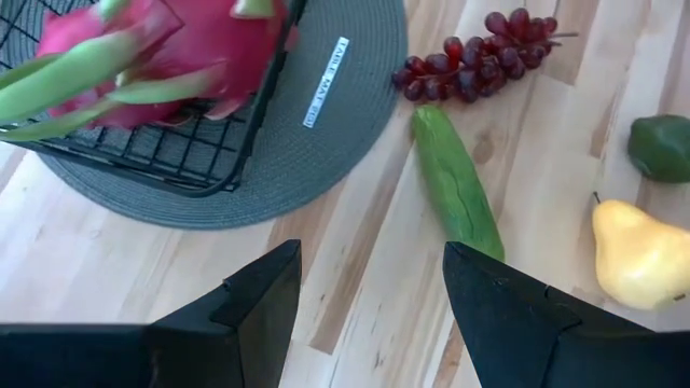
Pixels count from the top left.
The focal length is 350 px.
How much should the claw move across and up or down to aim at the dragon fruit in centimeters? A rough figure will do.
Left by 12 centimeters, up by 6 centimeters
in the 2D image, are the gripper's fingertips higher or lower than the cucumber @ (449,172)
Lower
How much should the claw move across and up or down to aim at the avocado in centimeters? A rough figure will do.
Right by 26 centimeters, up by 1 centimeter
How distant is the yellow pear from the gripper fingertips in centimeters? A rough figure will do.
~27 centimeters
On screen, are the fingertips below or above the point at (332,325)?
Above
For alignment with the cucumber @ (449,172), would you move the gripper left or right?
Right
